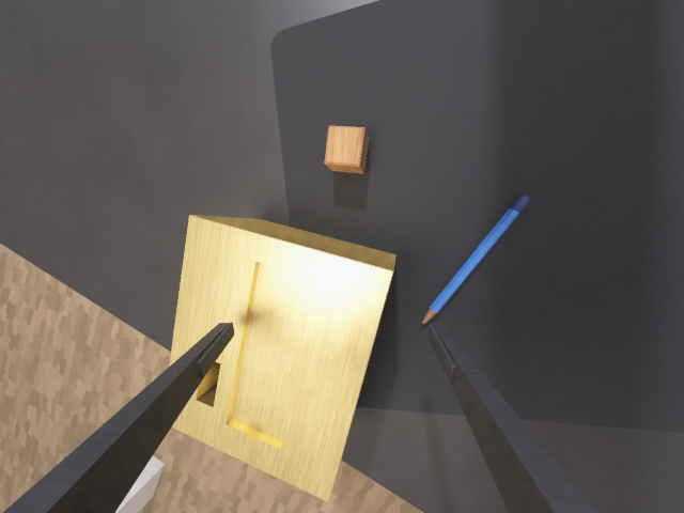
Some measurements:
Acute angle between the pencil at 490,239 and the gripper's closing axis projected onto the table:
56°
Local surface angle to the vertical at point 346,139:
90°
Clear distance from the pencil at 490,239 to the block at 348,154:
101 millimeters
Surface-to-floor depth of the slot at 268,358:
4 millimeters
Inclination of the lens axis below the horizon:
76°
